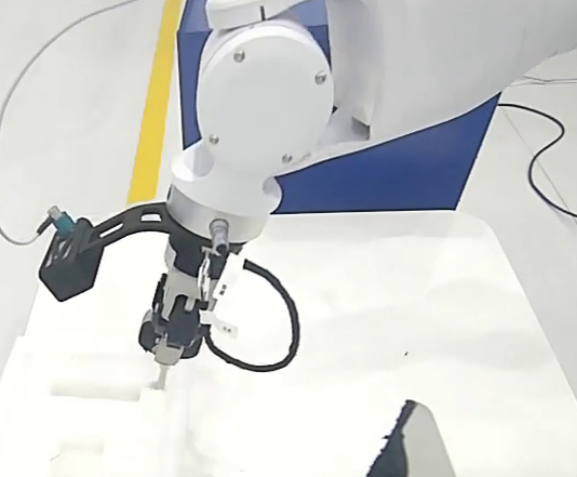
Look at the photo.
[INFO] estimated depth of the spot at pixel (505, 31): 330 mm
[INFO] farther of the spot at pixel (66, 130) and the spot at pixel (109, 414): The spot at pixel (66, 130)
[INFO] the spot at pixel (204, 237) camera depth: 376 mm
